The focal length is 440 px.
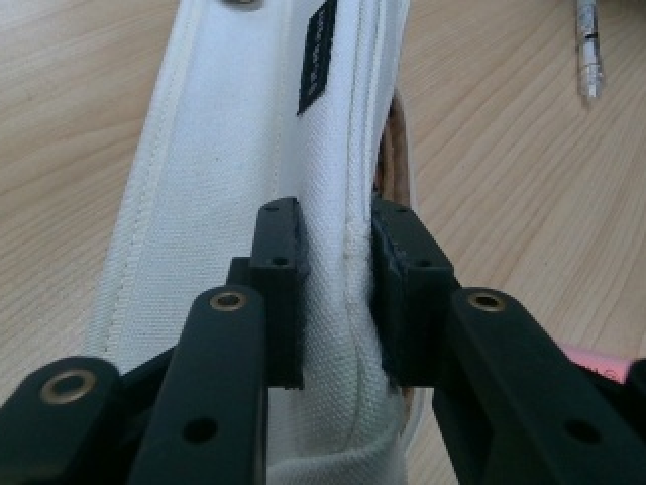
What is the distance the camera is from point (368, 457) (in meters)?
0.09

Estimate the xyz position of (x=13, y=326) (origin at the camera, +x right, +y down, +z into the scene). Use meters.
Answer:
(-0.106, 0.029, 0.145)

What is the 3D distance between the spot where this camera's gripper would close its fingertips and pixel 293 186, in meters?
0.03

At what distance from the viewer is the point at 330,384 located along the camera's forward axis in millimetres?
91

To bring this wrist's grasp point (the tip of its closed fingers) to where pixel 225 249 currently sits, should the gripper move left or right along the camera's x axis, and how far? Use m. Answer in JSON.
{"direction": "left", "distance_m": 0.043}

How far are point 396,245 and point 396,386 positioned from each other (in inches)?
1.15

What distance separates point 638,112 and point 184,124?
0.28m

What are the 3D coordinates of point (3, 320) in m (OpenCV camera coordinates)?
(-0.110, 0.027, 0.145)

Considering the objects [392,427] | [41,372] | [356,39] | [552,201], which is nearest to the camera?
[41,372]

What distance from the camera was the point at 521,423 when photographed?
0.172 ft

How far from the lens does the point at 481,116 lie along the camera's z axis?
0.822ft

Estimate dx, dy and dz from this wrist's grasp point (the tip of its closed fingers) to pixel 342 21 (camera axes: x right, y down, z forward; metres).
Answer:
(0.000, -0.066, 0.014)

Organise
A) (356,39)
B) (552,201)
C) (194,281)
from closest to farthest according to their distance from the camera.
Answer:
1. (356,39)
2. (194,281)
3. (552,201)

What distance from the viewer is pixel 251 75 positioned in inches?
7.98

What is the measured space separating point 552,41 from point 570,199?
132 mm

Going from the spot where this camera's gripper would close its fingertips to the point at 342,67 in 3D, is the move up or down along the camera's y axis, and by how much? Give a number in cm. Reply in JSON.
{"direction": "up", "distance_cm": 5.0}

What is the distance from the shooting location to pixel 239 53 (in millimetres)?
208

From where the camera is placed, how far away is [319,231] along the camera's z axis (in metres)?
0.10

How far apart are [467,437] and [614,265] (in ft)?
0.66

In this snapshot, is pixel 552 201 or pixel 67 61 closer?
pixel 67 61

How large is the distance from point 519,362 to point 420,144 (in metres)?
0.18

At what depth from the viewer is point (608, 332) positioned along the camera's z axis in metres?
0.21

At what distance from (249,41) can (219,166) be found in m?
0.07

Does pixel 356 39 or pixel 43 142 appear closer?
pixel 356 39

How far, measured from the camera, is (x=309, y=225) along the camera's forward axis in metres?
0.10

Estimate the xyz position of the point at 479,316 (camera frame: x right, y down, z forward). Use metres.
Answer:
(0.026, 0.012, 0.073)
